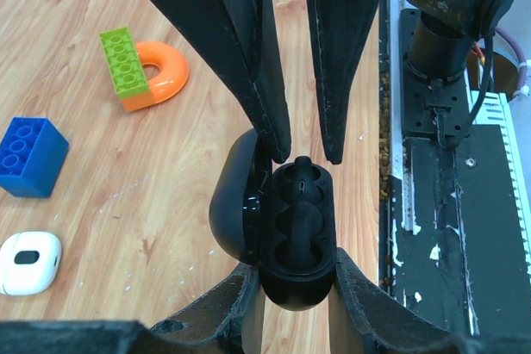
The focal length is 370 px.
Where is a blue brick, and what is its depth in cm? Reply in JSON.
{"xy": [28, 159], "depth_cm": 31.7}
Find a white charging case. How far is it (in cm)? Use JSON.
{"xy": [30, 254], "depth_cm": 29.9}
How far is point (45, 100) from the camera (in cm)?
40.5
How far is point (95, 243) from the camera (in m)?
0.329
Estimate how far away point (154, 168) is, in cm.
36.6
